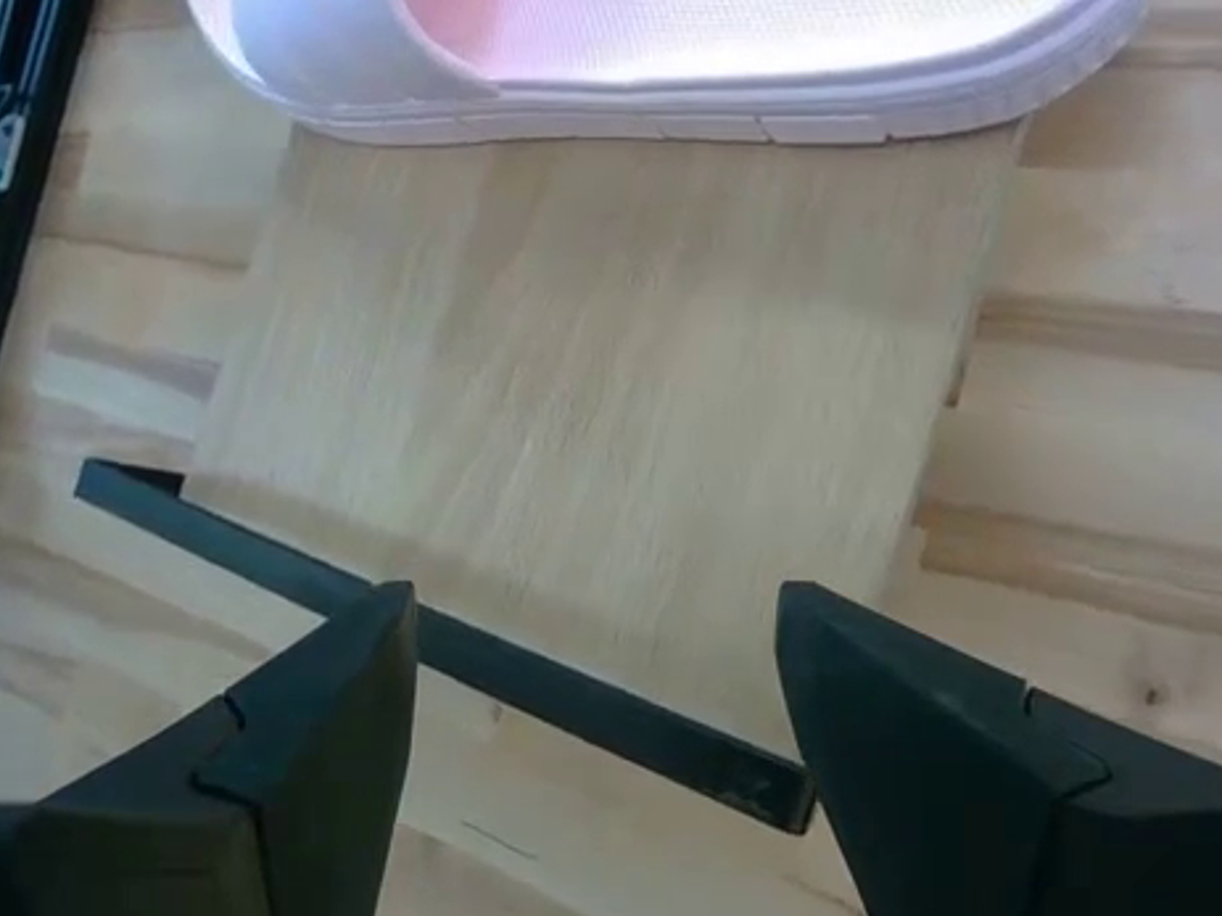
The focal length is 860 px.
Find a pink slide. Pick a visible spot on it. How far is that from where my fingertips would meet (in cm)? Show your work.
Where the fingertips would meet: at (622, 620), depth ≈ 10.9 cm
Pink slide: at (391, 69), depth ≈ 19.8 cm
Ahead = object depth - fingertip depth = 19.8 - 10.9 = 8.9 cm
Right of the fingertips ≈ -4.4 cm
Down from the fingertips ≈ -11.2 cm
Straight-line distance = √(ahead² + right² + down²) = √(8.9² + (-4.4)² + (-11.2)²) = 15.0 cm
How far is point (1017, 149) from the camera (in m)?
0.17
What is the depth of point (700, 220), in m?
0.19
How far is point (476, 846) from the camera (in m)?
0.36
